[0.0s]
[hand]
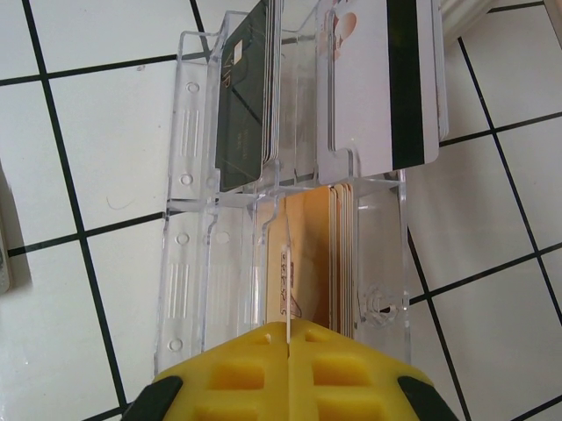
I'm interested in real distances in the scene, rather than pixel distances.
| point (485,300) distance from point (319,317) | 17.9 cm |
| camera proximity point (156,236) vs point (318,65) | point (318,65) |
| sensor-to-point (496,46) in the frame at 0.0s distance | 28.3 cm |
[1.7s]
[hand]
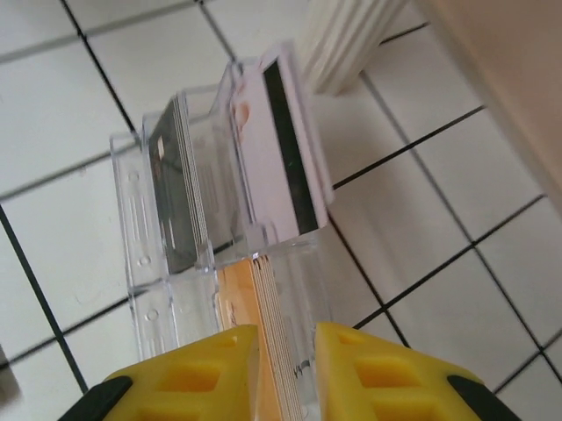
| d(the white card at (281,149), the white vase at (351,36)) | 11.7 cm |
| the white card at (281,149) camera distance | 16.5 cm |
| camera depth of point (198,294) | 23.6 cm |
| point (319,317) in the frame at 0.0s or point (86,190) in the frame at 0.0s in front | point (319,317) in the frame at 0.0s |
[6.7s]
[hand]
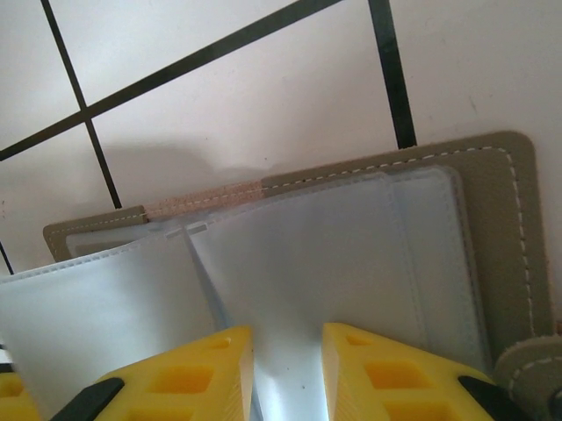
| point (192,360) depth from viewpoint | 7.1 cm |
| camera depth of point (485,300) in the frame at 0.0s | 24.5 cm |
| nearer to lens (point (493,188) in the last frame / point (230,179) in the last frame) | point (493,188) in the last frame |
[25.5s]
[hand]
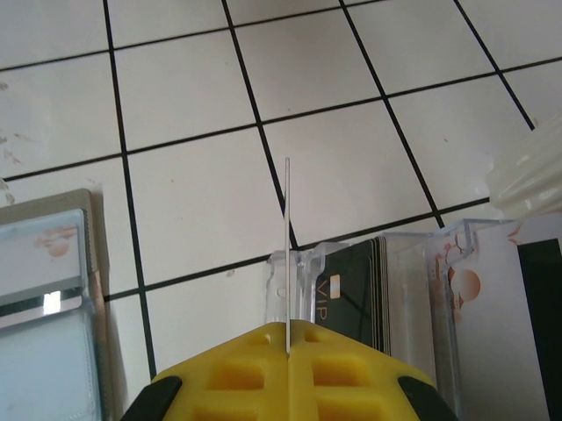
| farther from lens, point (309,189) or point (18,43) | point (18,43) |
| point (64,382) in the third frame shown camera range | 11.5 cm |
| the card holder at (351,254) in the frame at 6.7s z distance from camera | 8.2 cm |
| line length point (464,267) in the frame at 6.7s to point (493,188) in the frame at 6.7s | 1.7 cm |
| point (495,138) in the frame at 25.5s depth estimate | 25.7 cm |
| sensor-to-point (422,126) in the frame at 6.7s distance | 7.2 cm |
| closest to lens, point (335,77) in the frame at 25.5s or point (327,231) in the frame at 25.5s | point (327,231) in the frame at 25.5s |
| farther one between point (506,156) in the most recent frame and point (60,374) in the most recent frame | point (506,156) in the most recent frame |
